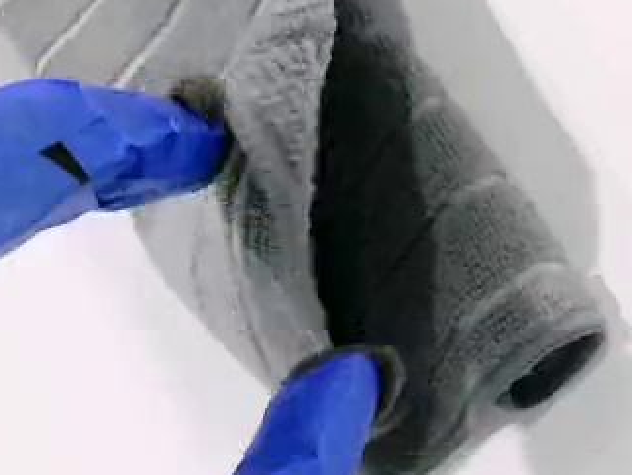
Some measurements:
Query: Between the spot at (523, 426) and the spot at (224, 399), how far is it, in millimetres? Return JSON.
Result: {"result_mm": 109}
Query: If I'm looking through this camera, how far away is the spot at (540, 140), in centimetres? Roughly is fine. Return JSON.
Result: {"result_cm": 20}
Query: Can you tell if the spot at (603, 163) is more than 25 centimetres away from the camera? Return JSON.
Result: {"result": false}
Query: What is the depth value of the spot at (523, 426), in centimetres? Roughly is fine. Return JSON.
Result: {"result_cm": 22}
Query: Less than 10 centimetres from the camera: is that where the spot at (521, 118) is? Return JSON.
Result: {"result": false}
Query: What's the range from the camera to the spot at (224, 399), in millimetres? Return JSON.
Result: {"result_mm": 291}
